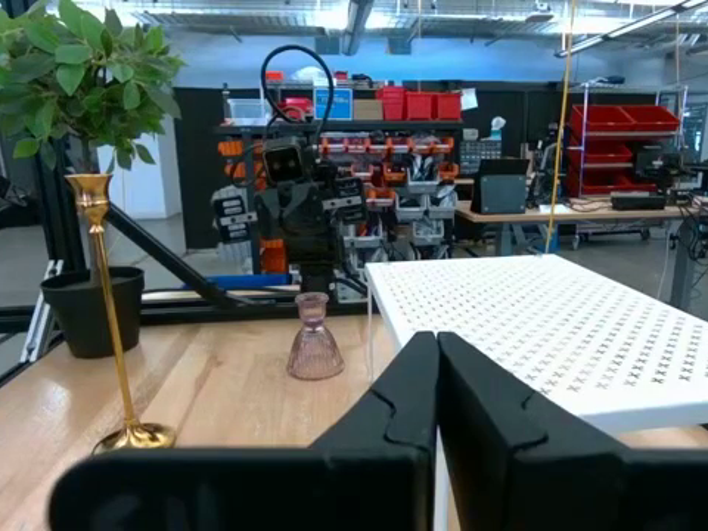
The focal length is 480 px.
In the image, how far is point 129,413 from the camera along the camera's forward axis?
44.0 centimetres

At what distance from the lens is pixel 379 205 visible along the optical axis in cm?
235.6

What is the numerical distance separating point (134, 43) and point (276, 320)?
411mm

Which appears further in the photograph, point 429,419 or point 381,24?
point 381,24

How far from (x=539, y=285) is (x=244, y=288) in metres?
0.605

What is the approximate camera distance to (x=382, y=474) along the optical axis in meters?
0.034

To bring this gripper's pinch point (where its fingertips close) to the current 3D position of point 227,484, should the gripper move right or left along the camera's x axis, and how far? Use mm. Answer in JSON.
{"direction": "left", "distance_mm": 27}

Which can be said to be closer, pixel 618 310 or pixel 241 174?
pixel 618 310

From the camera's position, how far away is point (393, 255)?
2440 millimetres

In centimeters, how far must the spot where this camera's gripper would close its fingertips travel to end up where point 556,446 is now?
5.3

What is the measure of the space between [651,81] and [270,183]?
220.43 inches

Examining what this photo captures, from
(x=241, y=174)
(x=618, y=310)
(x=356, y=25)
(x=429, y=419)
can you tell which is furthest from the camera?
(x=356, y=25)

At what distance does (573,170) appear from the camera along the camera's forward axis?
4829 mm

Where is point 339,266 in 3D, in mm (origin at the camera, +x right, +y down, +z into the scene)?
(-21, 1, 753)

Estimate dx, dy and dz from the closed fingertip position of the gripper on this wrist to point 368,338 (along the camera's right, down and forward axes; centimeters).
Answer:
(0.3, 8.2, 55.5)

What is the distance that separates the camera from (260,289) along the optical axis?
87.9cm

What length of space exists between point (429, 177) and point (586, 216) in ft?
2.619

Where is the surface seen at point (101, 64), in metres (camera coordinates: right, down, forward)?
(-0.261, -0.209, 0.510)

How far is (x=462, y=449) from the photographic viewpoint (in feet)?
0.256

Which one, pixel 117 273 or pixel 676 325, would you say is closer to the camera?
pixel 676 325

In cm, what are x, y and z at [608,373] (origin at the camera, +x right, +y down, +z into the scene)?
(13.9, 5.9, 24.9)

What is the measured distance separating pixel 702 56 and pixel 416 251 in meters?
4.384

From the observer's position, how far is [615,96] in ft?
15.828

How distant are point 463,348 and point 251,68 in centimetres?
529.5

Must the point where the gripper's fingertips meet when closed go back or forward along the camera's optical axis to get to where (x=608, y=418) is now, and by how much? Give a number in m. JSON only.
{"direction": "forward", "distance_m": 0.106}

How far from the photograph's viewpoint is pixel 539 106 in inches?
192.81

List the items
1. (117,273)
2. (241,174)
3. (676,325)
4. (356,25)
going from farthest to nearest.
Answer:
(356,25), (241,174), (117,273), (676,325)
